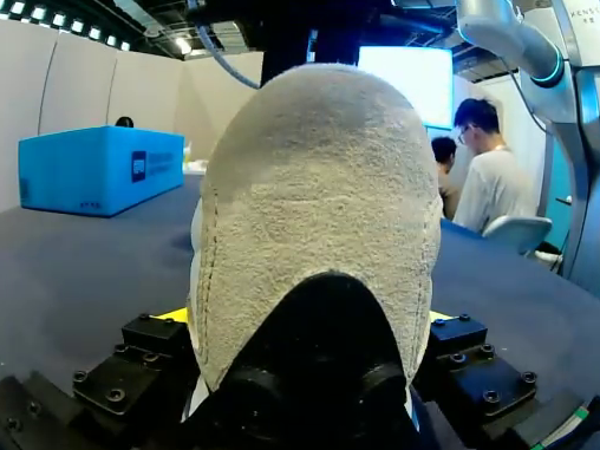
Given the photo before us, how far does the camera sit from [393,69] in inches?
59.86

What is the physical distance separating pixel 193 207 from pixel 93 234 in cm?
20.3

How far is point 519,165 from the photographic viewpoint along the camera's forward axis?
0.698 metres

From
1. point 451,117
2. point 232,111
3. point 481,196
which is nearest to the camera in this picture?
point 481,196

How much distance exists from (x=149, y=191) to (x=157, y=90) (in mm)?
2372

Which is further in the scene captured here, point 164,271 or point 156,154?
point 156,154

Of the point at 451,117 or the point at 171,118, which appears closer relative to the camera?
the point at 451,117

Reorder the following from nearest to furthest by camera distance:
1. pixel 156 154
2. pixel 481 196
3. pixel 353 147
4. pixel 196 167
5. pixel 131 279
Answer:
pixel 353 147 < pixel 131 279 < pixel 156 154 < pixel 481 196 < pixel 196 167

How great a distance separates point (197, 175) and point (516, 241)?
4.036 ft

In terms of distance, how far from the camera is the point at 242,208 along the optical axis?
6.0cm

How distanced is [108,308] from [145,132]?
1.260 feet

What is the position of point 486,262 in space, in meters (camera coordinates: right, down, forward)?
(0.242, 0.054, 0.258)

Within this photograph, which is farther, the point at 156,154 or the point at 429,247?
the point at 156,154

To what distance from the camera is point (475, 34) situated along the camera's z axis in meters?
0.259

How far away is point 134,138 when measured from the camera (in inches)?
13.70

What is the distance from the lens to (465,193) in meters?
0.773

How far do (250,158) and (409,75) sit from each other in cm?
195.9

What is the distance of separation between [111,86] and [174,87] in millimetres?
745

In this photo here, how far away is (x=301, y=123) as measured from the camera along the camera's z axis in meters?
0.059

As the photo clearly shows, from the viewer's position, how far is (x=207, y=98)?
2.233 meters

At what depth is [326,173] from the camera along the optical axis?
0.059 m

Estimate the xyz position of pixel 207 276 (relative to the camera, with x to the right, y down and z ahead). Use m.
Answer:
(-0.024, 0.014, 0.061)

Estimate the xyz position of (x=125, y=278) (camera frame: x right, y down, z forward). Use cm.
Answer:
(-14.7, 4.7, 17.0)
